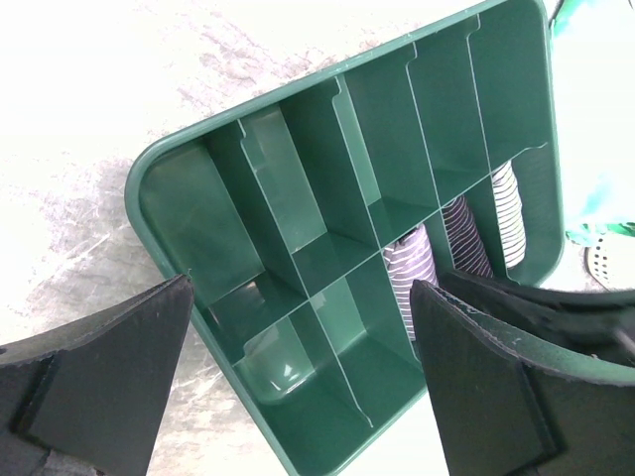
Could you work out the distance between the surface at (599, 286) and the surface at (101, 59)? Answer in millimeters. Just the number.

702

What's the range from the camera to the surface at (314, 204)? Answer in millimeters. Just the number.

305

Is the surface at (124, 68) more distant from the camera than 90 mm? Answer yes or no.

Yes.

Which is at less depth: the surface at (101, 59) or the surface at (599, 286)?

surface at (101, 59)

